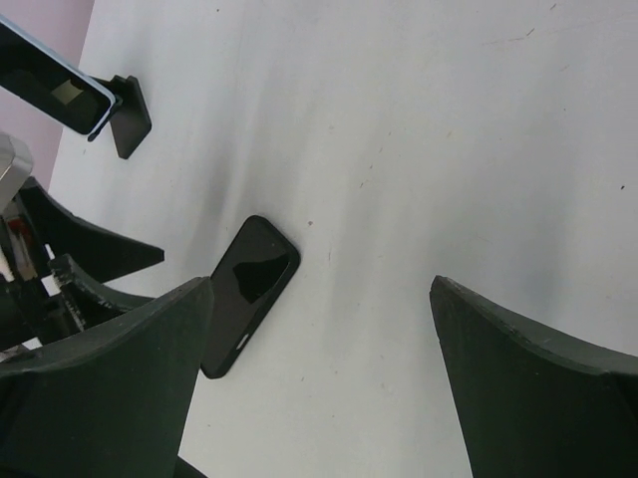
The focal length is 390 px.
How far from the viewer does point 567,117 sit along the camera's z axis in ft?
0.795

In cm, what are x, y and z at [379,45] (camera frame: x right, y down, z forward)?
(4.8, -16.9, 33.2)

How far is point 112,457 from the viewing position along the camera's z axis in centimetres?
8.2

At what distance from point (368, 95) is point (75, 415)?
315 mm

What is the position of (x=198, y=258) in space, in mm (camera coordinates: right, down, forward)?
(-133, 18, 417)

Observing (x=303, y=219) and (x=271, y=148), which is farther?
(x=271, y=148)

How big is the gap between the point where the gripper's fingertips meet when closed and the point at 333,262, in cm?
17.3

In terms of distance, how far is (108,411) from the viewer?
0.080 m

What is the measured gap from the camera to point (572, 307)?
0.738 feet

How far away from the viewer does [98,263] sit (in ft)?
1.056

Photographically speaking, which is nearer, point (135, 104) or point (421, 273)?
point (421, 273)

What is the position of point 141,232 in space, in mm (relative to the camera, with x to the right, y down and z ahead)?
(-230, -12, 488)

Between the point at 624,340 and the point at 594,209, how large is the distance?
75 millimetres

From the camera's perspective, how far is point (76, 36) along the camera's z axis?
72.2 cm

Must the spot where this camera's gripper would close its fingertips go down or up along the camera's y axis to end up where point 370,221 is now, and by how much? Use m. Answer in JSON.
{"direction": "up", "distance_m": 0.033}

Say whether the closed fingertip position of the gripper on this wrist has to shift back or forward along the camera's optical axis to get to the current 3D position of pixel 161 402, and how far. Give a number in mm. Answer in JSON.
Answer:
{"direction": "back", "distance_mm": 45}

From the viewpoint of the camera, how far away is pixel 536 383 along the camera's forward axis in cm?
7.6

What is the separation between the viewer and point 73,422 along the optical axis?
2.71 inches

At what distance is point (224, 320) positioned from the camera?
368 millimetres

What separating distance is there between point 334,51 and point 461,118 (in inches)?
5.81

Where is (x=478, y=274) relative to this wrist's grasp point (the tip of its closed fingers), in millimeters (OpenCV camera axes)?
(104, 5, 108)

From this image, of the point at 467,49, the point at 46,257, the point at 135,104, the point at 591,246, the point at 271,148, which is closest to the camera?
the point at 591,246

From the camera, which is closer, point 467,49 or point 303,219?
point 467,49

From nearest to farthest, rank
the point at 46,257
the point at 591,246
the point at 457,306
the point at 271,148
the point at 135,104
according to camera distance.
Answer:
the point at 457,306, the point at 591,246, the point at 46,257, the point at 271,148, the point at 135,104

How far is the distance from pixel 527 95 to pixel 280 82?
0.233 m

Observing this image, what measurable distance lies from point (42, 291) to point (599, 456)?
27.2 cm

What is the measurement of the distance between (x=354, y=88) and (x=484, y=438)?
0.303 metres
